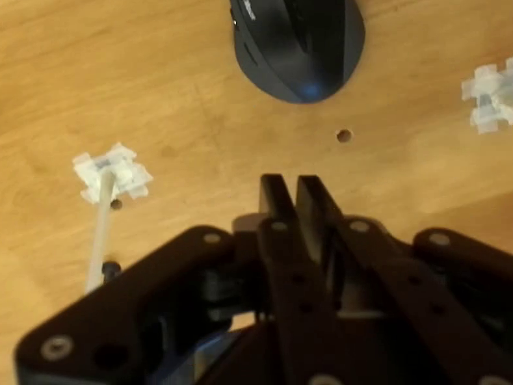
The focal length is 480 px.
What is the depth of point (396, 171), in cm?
32.3
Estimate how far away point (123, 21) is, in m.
0.27
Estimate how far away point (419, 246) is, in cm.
11.9
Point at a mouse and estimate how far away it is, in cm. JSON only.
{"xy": [296, 13], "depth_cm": 23.3}
